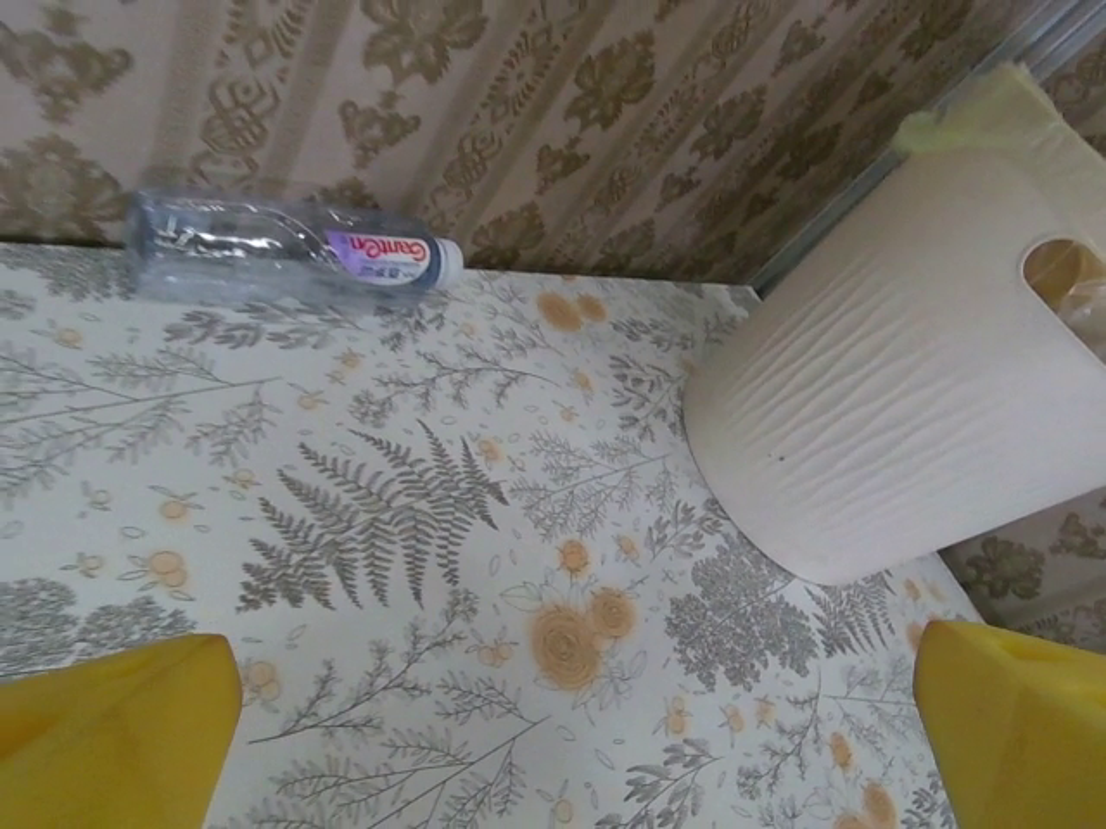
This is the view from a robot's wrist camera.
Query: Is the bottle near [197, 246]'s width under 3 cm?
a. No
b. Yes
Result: a
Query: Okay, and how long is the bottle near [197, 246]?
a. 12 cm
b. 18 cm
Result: b
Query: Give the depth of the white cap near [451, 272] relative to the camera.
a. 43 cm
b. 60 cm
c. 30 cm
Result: a
